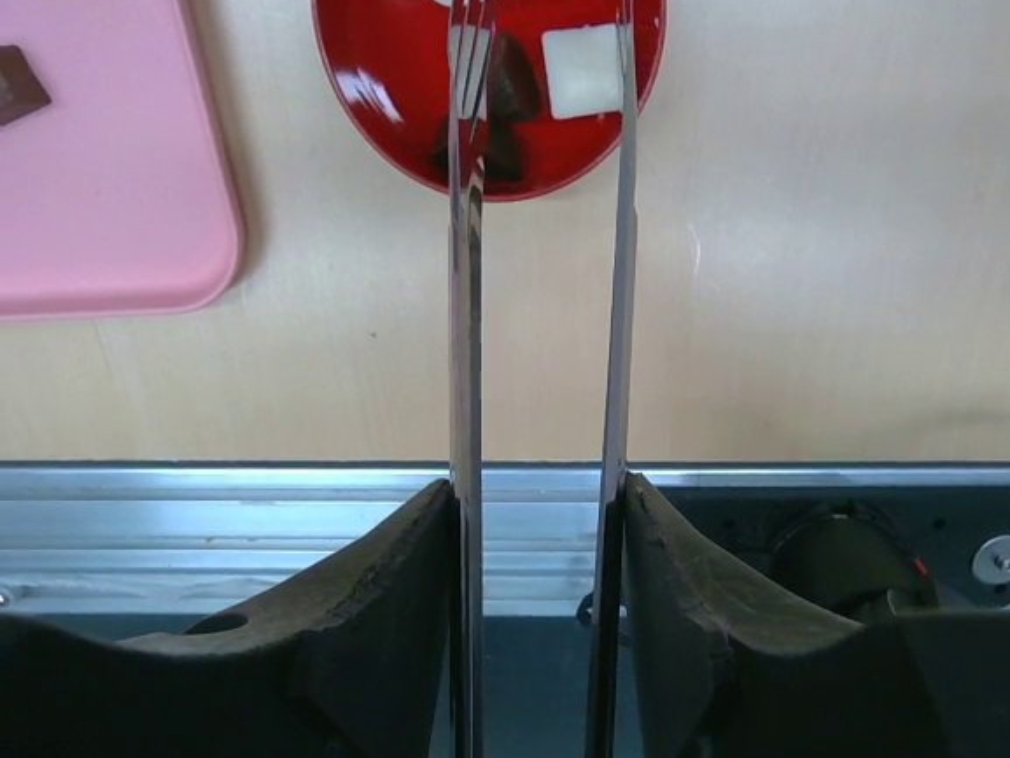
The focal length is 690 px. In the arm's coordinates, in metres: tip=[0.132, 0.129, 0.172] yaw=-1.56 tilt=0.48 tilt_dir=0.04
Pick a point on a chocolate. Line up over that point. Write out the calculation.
Chocolate: at (28, 93)
Going straight down, the gripper lands at: (557, 309)
Error right in the picture ≈ -0.186 m
Error up in the picture ≈ 0.086 m
Picture right, in the arm's axes = (cos(yaw), sin(yaw)) = (cos(-1.56), sin(-1.56)) = (0.011, -1.000)
Picture up, in the arm's axes = (-sin(yaw), cos(yaw)) = (1.000, 0.011)
Move = error right × picture right + error up × picture up = -0.186 × (0.011, -1.000) + 0.086 × (1.000, 0.011) = (0.084, 0.187) m
New position = tip + move = (0.132, 0.129) + (0.084, 0.187) = (0.216, 0.316) m
Distance to move = √(0.084² + 0.187²) = 0.205 m
Already lined up (within 0.02 m)? 0.205 ≥ 0.02, so no
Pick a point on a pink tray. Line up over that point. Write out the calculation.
Pink tray: at (118, 210)
Going straight down, the gripper lands at: (557, 309)
Error right in the picture ≈ -0.172 m
Error up in the picture ≈ 0.044 m
Picture right, in the arm's axes = (cos(yaw), sin(yaw)) = (cos(-1.56), sin(-1.56)) = (0.011, -1.000)
Picture up, in the arm's axes = (-sin(yaw), cos(yaw)) = (1.000, 0.011)
Move = error right × picture right + error up × picture up = -0.172 × (0.011, -1.000) + 0.044 × (1.000, 0.011) = (0.042, 0.172) m
New position = tip + move = (0.132, 0.129) + (0.042, 0.172) = (0.174, 0.301) m
Distance to move = √(0.042² + 0.172²) = 0.177 m
Already lined up (within 0.02 m)? 0.177 ≥ 0.02, so no
